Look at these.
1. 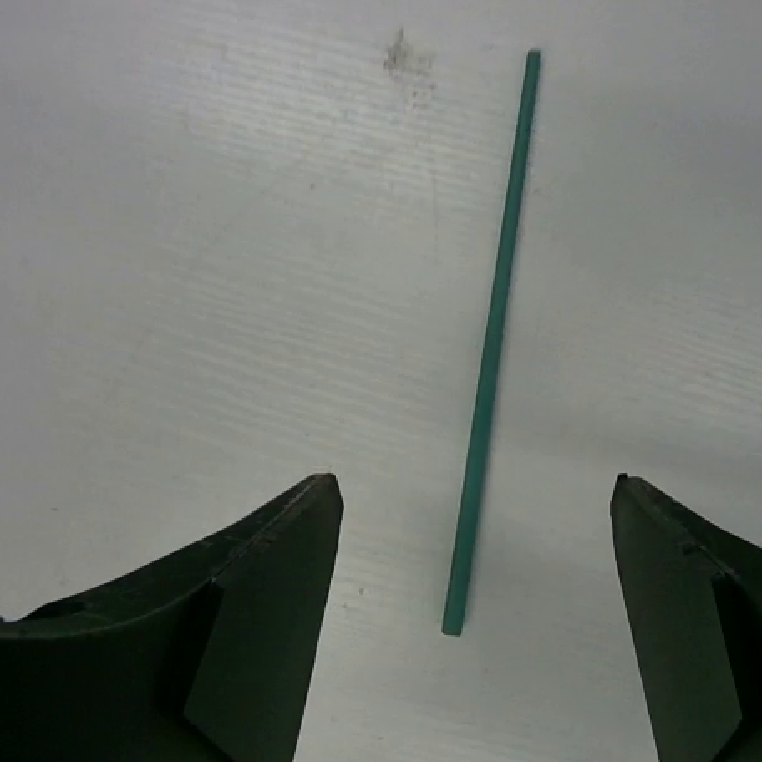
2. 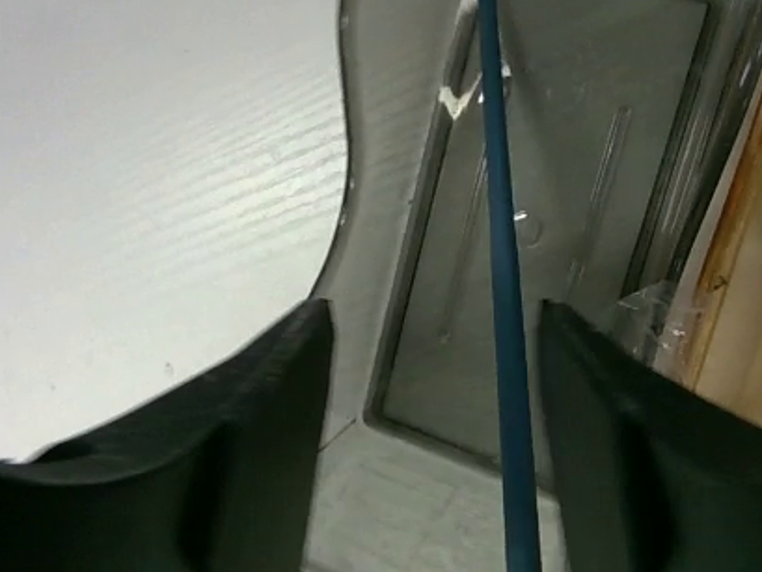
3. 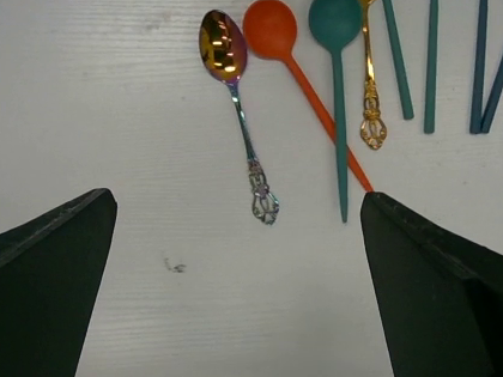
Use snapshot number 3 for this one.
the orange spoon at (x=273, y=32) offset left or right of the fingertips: Right by 0.7 in.
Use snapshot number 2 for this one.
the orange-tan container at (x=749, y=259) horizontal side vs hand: Right.
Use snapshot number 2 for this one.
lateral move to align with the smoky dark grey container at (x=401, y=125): Left by 0.3 in.
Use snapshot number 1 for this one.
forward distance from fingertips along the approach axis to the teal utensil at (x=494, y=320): 2.8 in.
